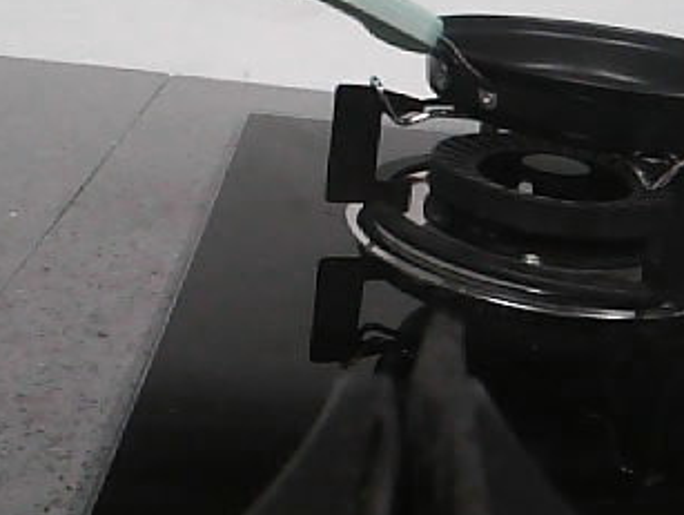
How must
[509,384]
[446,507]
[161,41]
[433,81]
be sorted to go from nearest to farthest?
[446,507], [509,384], [433,81], [161,41]

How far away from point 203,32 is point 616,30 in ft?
0.994

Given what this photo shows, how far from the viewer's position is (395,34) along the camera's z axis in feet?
1.256

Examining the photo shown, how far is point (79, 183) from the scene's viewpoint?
517 millimetres

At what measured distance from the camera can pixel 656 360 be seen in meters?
0.381

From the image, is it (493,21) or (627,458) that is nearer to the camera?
(627,458)

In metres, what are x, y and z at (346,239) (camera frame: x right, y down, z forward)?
(0.002, -0.008, 0.469)

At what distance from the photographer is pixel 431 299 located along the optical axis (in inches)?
16.14

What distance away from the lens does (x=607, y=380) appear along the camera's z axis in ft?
1.190

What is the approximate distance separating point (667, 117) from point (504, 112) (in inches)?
2.36

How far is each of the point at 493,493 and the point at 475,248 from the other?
34.4cm

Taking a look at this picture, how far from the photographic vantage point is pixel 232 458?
302 mm

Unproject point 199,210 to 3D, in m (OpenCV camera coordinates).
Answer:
(-0.064, -0.021, 0.497)

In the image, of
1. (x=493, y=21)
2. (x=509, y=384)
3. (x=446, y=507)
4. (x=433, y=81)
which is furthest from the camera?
(x=493, y=21)

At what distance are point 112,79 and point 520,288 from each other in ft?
1.297

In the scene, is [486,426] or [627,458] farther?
[627,458]

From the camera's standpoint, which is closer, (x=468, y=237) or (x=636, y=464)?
(x=636, y=464)

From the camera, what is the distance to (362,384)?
4.67 inches

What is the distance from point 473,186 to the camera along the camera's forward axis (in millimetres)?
437

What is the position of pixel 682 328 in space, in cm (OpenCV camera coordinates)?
(12.9, 2.7, 40.7)

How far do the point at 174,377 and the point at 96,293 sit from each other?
77mm

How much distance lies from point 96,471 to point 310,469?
0.691 feet

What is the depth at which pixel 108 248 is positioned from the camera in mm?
444
